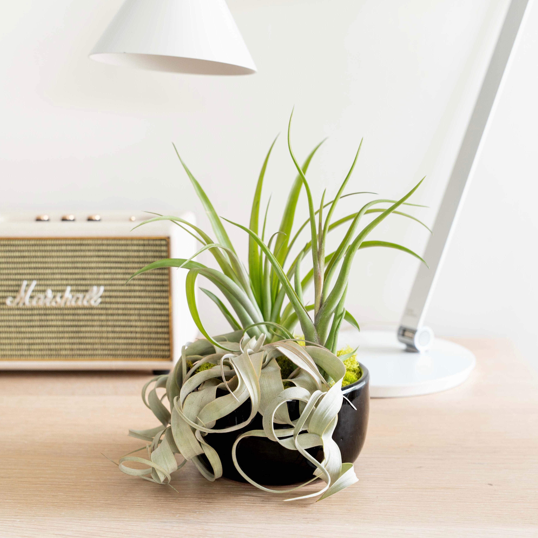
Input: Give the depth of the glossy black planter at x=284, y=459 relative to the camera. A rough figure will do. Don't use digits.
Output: Six hundred twenty-six millimetres.
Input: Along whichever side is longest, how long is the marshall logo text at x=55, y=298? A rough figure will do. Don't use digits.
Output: One hundred eight millimetres.
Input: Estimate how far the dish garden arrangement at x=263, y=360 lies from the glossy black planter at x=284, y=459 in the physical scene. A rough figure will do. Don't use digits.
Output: Seventy-seven millimetres.
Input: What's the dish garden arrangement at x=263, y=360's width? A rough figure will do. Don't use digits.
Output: Two hundred sixty-nine millimetres.
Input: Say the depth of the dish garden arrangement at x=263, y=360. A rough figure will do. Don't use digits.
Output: Six hundred thirty-six millimetres.
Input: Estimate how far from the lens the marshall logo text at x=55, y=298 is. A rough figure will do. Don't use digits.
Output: Nine hundred forty-three millimetres.
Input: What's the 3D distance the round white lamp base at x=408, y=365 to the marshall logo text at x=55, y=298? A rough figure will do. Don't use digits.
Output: Four hundred seventeen millimetres.
